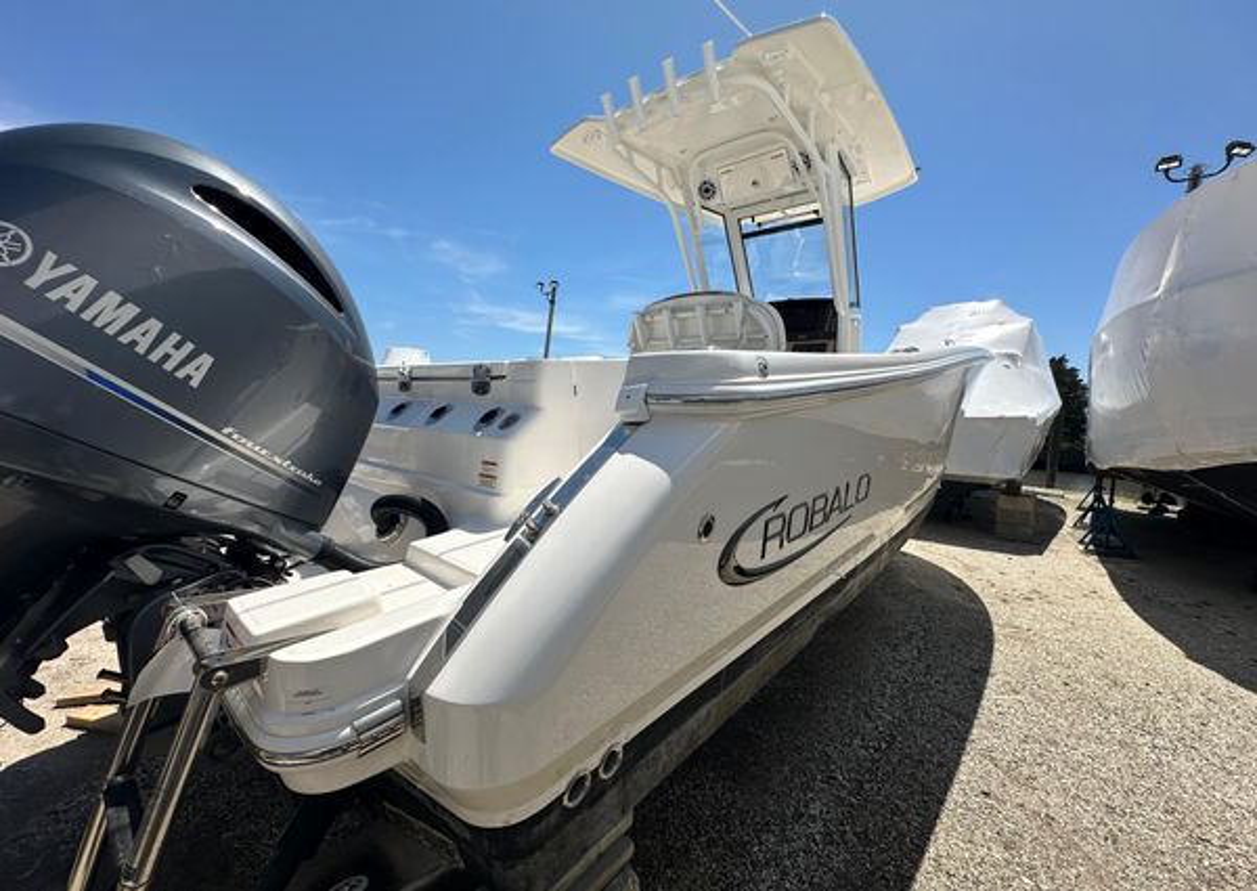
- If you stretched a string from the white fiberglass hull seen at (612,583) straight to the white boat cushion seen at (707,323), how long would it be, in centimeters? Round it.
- Approximately 250 centimeters.
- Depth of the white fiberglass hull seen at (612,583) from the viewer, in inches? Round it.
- Maybe 87 inches.
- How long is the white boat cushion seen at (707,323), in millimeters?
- It's 927 millimeters long.
